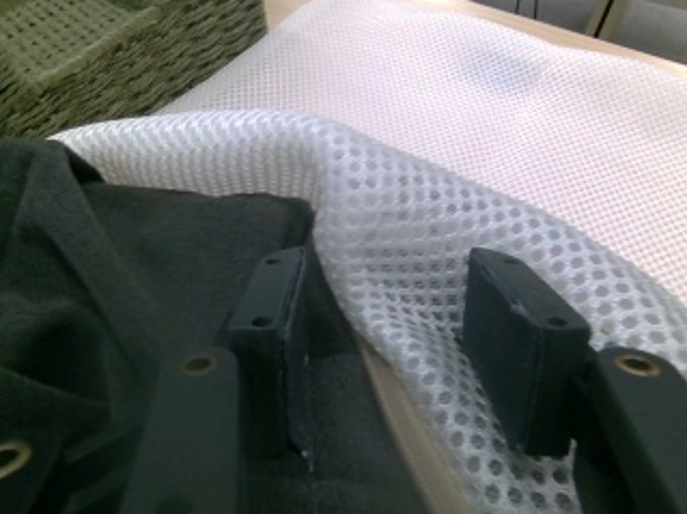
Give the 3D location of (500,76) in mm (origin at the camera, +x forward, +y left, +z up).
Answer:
(302, -102, 117)

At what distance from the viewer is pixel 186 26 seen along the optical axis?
0.277 metres

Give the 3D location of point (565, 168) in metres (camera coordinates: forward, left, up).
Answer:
(0.251, -0.120, 0.048)

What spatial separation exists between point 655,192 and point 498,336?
0.206 m

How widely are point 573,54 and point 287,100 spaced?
19.5 centimetres

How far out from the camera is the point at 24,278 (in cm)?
14.8

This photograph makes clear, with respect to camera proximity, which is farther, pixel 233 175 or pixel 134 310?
pixel 233 175

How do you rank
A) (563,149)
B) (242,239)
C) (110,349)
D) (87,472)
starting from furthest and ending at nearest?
(563,149), (242,239), (110,349), (87,472)

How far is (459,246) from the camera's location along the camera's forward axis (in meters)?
0.125

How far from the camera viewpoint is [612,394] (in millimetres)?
61

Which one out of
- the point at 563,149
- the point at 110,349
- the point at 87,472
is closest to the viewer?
the point at 87,472

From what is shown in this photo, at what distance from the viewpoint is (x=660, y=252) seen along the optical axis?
21.8cm

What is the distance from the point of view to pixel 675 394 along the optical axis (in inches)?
2.38

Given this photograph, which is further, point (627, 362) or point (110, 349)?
point (110, 349)

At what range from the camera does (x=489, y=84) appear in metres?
0.296

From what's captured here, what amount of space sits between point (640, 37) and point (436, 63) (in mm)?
1415

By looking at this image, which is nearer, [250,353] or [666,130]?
[250,353]

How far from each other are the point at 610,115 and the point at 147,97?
273 millimetres

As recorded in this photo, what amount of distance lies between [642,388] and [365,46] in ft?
1.034

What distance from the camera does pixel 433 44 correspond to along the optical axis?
328 millimetres

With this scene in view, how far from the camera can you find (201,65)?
0.300 meters

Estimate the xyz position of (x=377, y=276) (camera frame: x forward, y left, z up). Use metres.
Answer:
(0.138, -0.010, -0.006)

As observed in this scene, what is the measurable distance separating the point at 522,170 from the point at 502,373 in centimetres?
19.2
